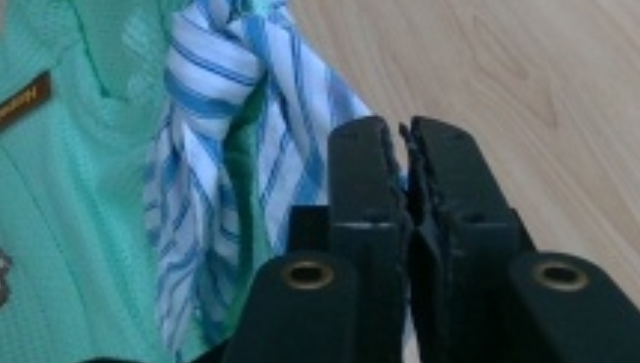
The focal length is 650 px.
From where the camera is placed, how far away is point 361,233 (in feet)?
0.24

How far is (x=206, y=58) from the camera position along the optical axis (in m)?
0.12

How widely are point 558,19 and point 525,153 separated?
7.4 centimetres

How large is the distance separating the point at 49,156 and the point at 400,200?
17.6cm

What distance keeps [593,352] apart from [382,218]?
0.03 metres

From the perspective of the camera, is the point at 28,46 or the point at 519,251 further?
the point at 28,46

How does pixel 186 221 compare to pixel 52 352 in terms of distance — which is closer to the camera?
pixel 186 221

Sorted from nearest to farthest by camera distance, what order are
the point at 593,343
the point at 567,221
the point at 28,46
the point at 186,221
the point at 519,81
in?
the point at 593,343 → the point at 186,221 → the point at 28,46 → the point at 567,221 → the point at 519,81

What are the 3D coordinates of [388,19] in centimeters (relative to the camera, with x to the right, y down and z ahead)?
(3.0, -7.1, 27.6)

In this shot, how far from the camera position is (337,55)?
266 mm

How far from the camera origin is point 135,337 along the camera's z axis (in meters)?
0.21

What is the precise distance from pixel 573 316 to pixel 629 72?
0.850 ft

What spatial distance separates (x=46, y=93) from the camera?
9.04 inches

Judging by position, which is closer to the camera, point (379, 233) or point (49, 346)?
point (379, 233)

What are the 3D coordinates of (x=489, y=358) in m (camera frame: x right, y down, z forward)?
(0.020, 0.020, 0.076)

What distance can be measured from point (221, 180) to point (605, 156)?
0.21 meters

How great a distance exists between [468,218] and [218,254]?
0.05 meters

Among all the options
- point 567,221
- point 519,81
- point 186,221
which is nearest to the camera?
point 186,221

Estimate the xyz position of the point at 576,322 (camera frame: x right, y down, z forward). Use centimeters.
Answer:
(2.4, 1.3, 6.2)

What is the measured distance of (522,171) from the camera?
25.9cm

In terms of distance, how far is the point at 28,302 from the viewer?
0.21 m

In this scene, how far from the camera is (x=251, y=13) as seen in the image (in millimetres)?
125

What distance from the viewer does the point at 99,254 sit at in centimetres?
21.6
